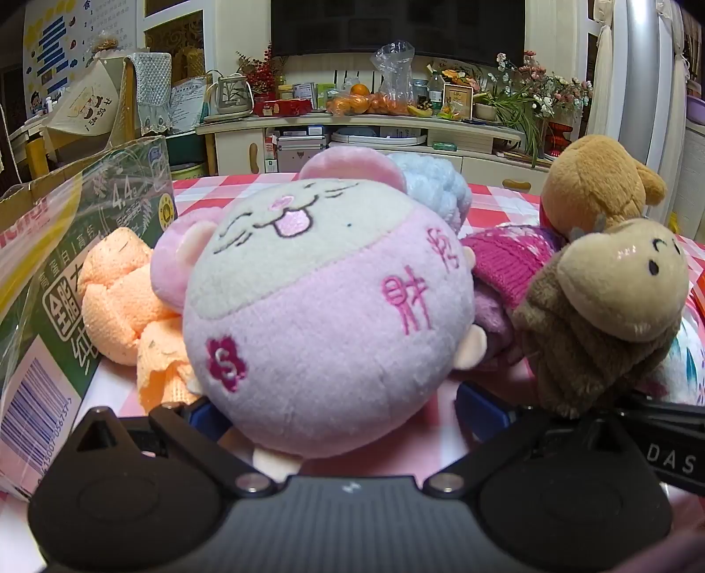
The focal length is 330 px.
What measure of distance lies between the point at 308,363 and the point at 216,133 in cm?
140.0

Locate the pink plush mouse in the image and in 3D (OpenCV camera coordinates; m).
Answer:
(326, 303), at (-0.006, -0.001, 0.081)

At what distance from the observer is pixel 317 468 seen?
121mm

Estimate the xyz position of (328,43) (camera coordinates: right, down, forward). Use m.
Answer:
(-0.091, -1.106, 1.056)

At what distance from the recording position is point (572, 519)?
41 mm

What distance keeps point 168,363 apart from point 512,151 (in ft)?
4.56

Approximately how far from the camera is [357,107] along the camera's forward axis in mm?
1050

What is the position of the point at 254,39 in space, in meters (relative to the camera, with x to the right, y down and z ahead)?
(-0.435, -1.206, 1.077)

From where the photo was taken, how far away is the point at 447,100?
107.8 cm

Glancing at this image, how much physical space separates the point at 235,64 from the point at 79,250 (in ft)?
5.09

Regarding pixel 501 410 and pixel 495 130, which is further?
pixel 495 130

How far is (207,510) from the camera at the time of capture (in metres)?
0.05

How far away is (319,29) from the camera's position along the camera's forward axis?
1.01 m

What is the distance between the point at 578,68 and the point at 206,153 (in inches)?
69.76

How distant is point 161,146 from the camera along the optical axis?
0.22m

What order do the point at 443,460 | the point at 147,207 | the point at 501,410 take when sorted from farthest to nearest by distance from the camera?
1. the point at 147,207
2. the point at 443,460
3. the point at 501,410

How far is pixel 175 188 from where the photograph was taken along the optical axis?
1.321ft

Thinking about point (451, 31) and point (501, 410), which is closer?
point (501, 410)
